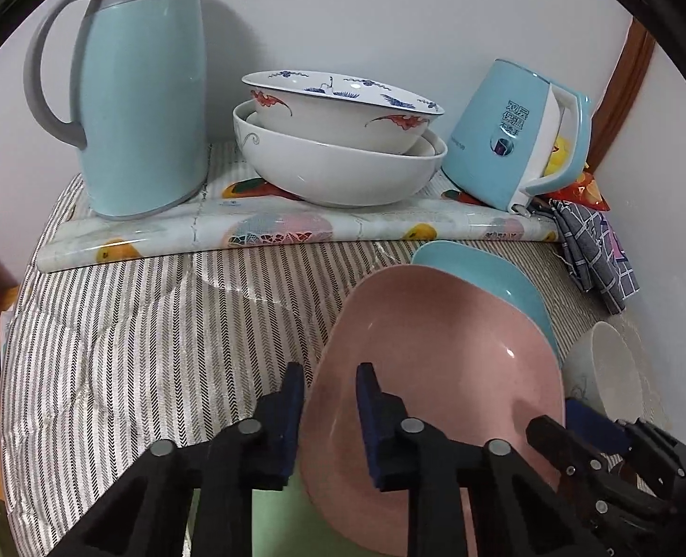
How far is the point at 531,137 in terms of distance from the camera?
10.26 inches

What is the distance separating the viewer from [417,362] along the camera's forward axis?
14.2 centimetres

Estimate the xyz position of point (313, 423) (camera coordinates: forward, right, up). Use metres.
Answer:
(0.098, -0.011, -0.054)

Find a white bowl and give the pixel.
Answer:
[607, 371]

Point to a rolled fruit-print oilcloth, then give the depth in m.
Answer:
(287,234), 0.205 m

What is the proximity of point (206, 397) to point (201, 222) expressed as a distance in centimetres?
11.8

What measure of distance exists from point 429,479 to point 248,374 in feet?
0.409

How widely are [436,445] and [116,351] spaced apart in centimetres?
18.1

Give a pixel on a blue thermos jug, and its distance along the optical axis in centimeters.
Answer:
(141, 103), 13.6 centimeters

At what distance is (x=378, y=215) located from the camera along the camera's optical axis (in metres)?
0.237

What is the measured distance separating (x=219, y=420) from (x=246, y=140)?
18.8 centimetres

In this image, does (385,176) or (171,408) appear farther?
(385,176)

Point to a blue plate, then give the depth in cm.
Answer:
[484, 272], 23.6 cm

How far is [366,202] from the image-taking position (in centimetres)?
21.9

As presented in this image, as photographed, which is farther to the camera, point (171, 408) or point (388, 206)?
point (388, 206)

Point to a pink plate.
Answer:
(437, 371)

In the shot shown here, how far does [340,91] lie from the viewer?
284 millimetres

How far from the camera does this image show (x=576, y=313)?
28.0 centimetres

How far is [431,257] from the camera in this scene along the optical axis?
0.221 metres

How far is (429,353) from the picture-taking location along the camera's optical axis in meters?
0.146

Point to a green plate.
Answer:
[287, 512]

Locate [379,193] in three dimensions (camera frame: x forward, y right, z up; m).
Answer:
(0.212, 0.028, 0.064)

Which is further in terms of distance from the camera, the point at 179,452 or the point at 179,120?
the point at 179,120
